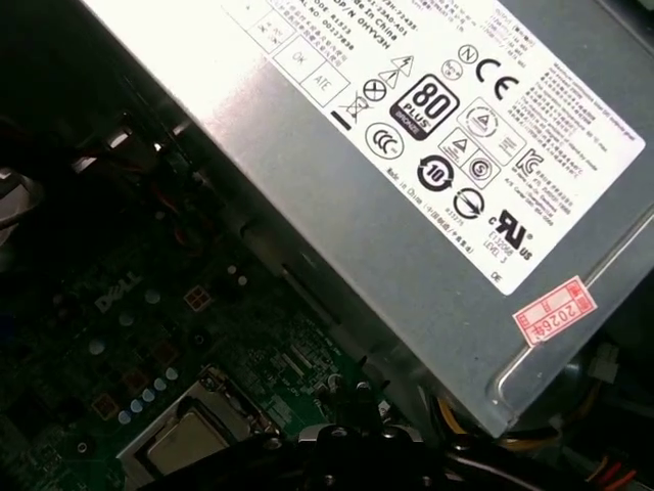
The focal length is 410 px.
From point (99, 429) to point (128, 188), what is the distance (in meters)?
0.12

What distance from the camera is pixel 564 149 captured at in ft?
0.25

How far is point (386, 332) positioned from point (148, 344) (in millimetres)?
161

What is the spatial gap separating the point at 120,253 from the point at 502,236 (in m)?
0.19

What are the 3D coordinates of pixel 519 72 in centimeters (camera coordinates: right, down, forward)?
(3.8, -3.5, 7.8)

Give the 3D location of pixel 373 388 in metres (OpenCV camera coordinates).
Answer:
(0.024, 0.070, 0.207)

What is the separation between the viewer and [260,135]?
7.4cm

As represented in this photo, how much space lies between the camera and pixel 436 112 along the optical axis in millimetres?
76

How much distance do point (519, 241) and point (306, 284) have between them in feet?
0.48

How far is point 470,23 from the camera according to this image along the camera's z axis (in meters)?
0.08

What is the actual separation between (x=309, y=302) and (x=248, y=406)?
0.194 ft

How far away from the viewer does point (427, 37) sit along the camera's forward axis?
78 mm

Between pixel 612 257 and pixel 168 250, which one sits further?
pixel 168 250

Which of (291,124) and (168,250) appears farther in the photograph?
(168,250)

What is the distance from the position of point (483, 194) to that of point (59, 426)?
0.22 meters

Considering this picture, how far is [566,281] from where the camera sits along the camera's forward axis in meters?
0.07

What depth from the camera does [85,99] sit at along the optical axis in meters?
0.15

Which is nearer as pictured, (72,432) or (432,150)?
(432,150)

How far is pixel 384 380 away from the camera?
0.699 ft

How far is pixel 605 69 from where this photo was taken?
79 mm

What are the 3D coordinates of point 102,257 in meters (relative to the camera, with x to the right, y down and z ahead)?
(-0.115, 0.003, 0.205)
